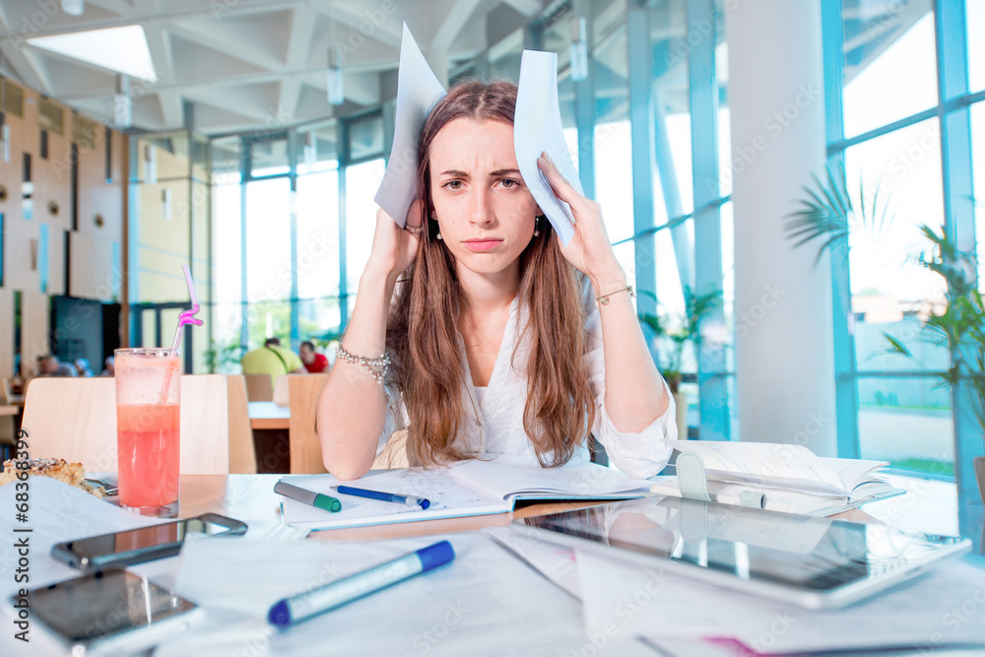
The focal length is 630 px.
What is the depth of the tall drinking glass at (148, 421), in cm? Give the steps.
Edges: (148, 348), (148, 512)
True span parallel to the image plane ≈ 20.7 cm
Span in the image = 512 - 348 = 164 px
Distance from the camera = focal length * true span / span in the image = 630 * 20.7 / 164 = 79.5 cm
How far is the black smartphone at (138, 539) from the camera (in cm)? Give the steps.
Edges: (60, 561), (245, 524)
True span parallel to the image plane ≈ 17.5 cm
Span in the image = sqrt((245 - 60)^2 + (561 - 524)^2) = 189 px
Distance from the camera = focal length * true span / span in the image = 630 * 17.5 / 189 = 58.3 cm
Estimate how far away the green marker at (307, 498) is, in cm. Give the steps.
Edges: (274, 486), (341, 508)
True span parallel to the image plane ≈ 9.4 cm
Span in the image = sqrt((341 - 274)^2 + (508 - 486)^2) = 71 px
Distance from the camera = focal length * true span / span in the image = 630 * 9.4 / 71 = 83.4 cm
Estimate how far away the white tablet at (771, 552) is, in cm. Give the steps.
Edges: (518, 520), (916, 575)
True span parallel to the image plane ≈ 33.9 cm
Span in the image = sqrt((916 - 518)^2 + (575 - 520)^2) = 402 px
Distance from the camera = focal length * true span / span in the image = 630 * 33.9 / 402 = 53.1 cm
